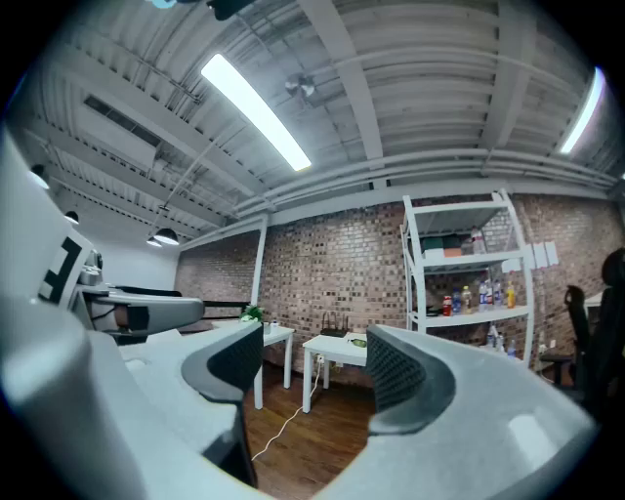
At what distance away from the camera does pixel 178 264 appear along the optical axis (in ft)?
15.109

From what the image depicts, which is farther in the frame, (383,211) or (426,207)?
(383,211)

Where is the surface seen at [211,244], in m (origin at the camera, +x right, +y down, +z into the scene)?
(-2.754, -0.186, 3.546)

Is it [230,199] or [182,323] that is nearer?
[182,323]

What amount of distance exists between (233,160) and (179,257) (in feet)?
17.543

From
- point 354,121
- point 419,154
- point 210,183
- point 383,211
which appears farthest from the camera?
point 210,183

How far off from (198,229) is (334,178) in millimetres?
4737

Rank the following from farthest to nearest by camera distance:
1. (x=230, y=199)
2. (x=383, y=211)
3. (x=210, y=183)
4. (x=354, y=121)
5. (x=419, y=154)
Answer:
(x=230, y=199) → (x=210, y=183) → (x=383, y=211) → (x=354, y=121) → (x=419, y=154)

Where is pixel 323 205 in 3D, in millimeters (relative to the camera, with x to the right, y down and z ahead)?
(167, -699, 2178)

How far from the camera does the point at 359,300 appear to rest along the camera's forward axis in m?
1.599

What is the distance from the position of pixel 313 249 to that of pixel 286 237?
560 mm

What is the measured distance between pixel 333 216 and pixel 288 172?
978 mm

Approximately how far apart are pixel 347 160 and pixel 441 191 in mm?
1319

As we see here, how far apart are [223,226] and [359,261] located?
3.380 m

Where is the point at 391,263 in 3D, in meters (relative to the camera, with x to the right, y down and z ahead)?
(0.889, 0.134, 1.553)

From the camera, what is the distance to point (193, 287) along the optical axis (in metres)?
3.512

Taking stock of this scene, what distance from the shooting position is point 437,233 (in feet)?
4.330

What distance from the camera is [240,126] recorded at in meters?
1.324

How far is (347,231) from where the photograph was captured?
1.901 meters

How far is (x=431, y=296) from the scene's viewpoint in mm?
1261

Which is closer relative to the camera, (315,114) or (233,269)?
(315,114)

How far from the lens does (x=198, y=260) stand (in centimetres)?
372.1

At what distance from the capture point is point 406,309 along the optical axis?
1345 millimetres
